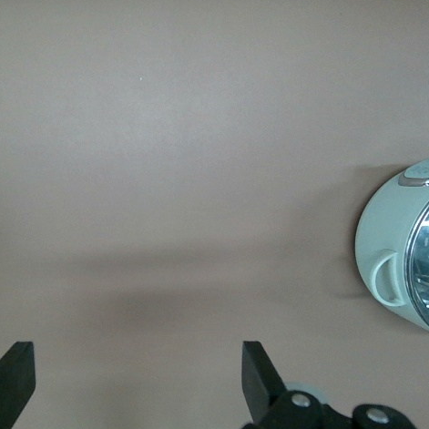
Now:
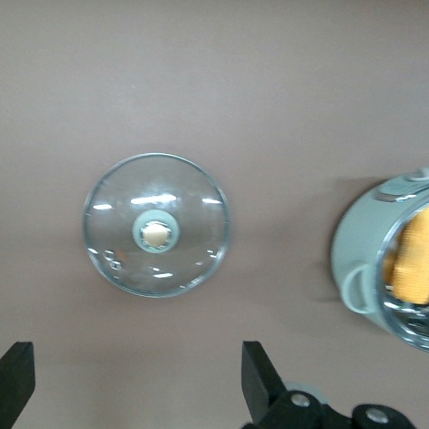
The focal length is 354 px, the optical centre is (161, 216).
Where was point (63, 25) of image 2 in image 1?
[67, 19]
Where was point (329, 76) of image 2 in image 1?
[343, 59]
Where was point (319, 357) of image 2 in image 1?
[346, 359]
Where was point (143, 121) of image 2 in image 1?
[151, 113]
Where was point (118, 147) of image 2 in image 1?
[126, 140]
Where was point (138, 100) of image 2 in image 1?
[146, 92]
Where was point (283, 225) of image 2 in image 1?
[301, 217]
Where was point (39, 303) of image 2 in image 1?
[48, 307]
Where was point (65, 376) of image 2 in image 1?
[76, 384]
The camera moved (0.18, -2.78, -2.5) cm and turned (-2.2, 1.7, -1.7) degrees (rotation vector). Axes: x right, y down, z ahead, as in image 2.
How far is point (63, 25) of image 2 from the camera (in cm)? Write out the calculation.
In image 1: (67, 19)
Lens distortion: small
Corrected for the turn = (67, 19) rotated by (2.2, -1.7, 1.7) degrees = (60, -4)
Parallax in y = -4 - 25 = -29 px
Pixels from centre = -4 - 216 = -220 px
Depth = (focal length * move down - pixels from centre * move ahead) / parallax = (354 * (-2.78) - (-220) * (-2.5)) / (-29) = (-984.12 - 550) / (-29) = -1534.12 / (-29) = 52.9 cm
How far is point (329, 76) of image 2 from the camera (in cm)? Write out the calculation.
In image 1: (343, 59)
Lens distortion: small
Corrected for the turn = (343, 59) rotated by (2.2, -1.7, 1.7) degrees = (338, 50)
Parallax in y = 50 - 76 = -26 px
Pixels from centre = 50 - 216 = -166 px
Depth = (focal length * move down - pixels from centre * move ahead) / parallax = (354 * (-2.78) - (-166) * (-2.5)) / (-26) = (-984.12 - 415) / (-26) = -1399.12 / (-26) = 53.8 cm
